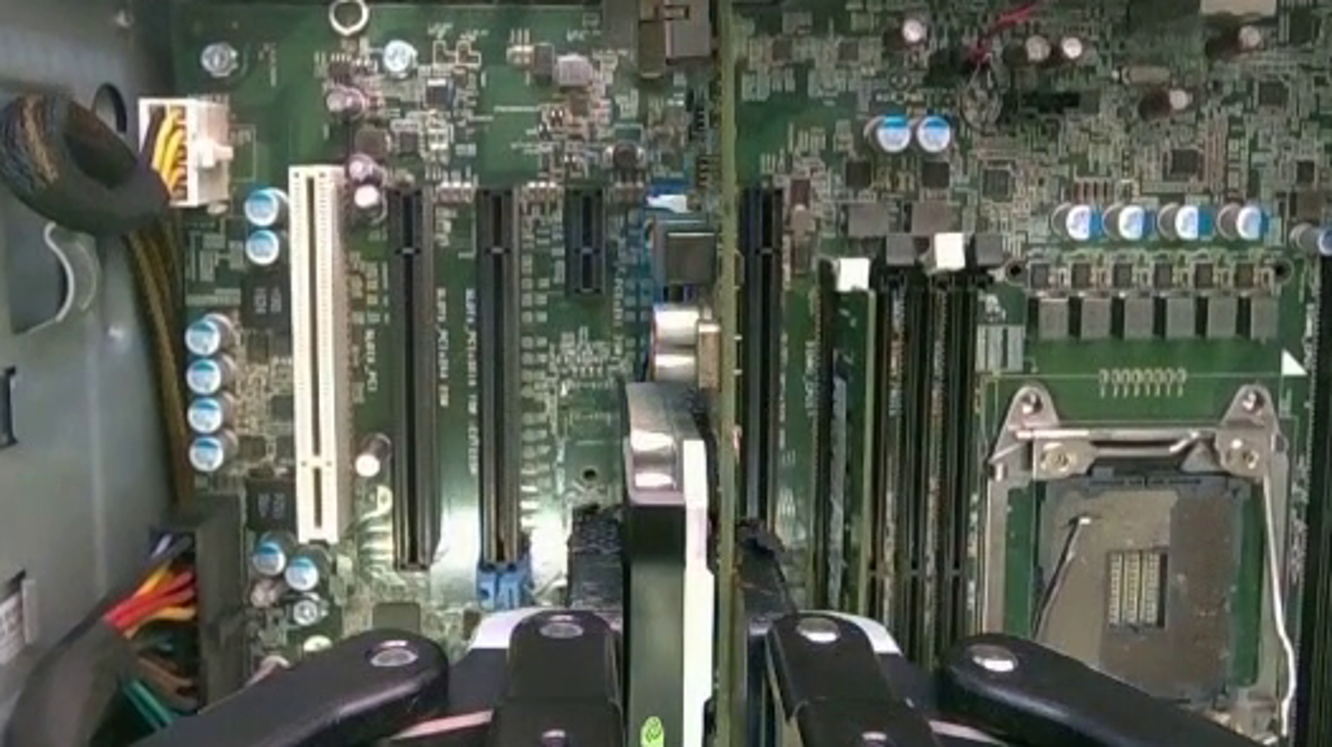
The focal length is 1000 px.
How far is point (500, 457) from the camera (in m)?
0.238
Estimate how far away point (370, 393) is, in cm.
23.7
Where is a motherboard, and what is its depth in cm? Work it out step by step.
Position in the image: (1036, 249)
Edges: (189, 269), (1320, 358)
Size in pixels = sqrt((1320 - 189)^2 + (358 - 269)^2) = 1134 px
True size: about 27.6 cm
Depth = focal length * true size / size in pixels = 1000 * 27.6 / 1134 = 24.3 cm
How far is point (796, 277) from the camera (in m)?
0.238
